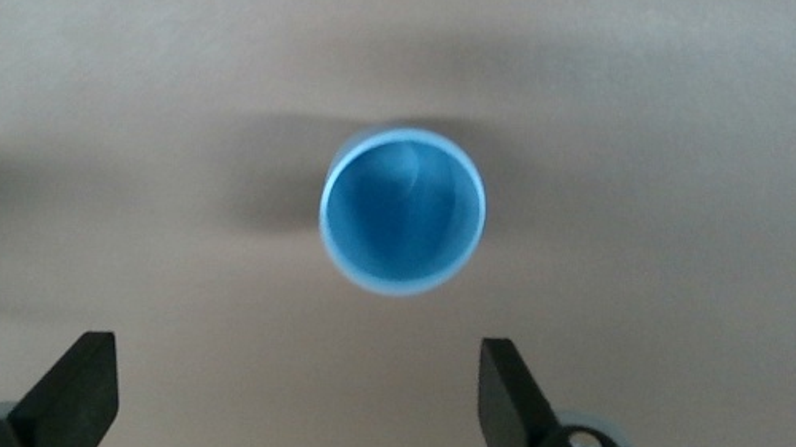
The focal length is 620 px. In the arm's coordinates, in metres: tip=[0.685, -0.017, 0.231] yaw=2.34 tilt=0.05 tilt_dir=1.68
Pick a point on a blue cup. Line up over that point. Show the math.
Blue cup: at (401, 210)
Where the gripper would land: (307, 196)
Offset right in the picture: about 0.058 m
Offset up in the picture: about -0.009 m
Picture right, in the arm's axes = (cos(yaw), sin(yaw)) = (cos(2.34), sin(2.34)) = (-0.696, 0.718)
Picture up, in the arm's axes = (-sin(yaw), cos(yaw)) = (-0.718, -0.696)
Move = offset right * picture right + offset up * picture up = 0.058 * (-0.696, 0.718) + (-0.009) * (-0.718, -0.696) = (-0.034, 0.048) m
New position = tip + move = (0.685, -0.017) + (-0.034, 0.048) = (0.651, 0.031) m
Length of the move = sqrt((-0.034)^2 + 0.048^2) = 0.059 m
Lined up before moving (within 0.02 m)? 0.059 >= 0.02, so no
